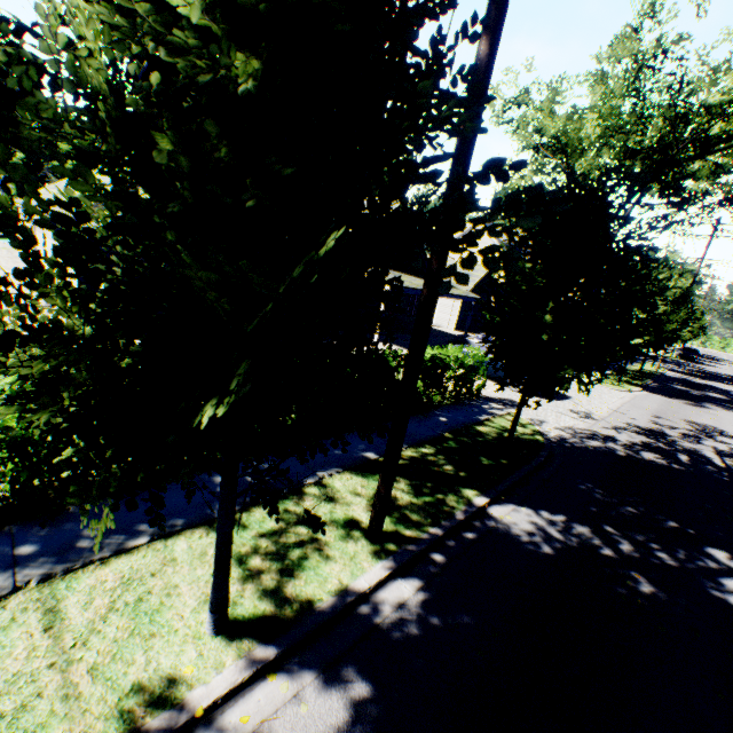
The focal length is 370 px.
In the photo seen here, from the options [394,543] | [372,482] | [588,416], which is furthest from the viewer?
[588,416]

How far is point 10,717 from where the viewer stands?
2816 millimetres

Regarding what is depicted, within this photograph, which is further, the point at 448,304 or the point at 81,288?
the point at 448,304

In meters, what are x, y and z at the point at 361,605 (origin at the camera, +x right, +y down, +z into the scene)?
(-0.06, 2.90, 4.45)

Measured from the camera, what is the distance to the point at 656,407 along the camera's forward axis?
58.1ft

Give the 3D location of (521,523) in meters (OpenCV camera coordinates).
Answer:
(2.81, 2.86, 6.64)

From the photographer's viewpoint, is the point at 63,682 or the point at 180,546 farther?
the point at 180,546

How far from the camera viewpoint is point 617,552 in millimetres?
6363

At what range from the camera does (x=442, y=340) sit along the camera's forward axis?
81.1ft

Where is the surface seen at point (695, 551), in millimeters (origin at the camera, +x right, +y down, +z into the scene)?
(6138, 3448, 6832)

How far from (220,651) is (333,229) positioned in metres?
4.02

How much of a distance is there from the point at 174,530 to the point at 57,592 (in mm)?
1258

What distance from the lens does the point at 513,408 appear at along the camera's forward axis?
13.0m

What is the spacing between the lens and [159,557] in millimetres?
4418

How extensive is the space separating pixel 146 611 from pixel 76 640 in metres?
0.57

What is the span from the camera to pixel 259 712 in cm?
324

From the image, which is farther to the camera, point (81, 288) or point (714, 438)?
point (714, 438)

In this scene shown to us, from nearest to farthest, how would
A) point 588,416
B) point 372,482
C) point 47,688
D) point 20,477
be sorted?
point 47,688, point 20,477, point 372,482, point 588,416

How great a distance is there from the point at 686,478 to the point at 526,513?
6.48 m

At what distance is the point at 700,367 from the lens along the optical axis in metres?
41.4

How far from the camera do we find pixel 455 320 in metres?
30.5

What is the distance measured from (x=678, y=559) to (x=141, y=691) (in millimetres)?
8209

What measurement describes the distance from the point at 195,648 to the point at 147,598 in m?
0.83
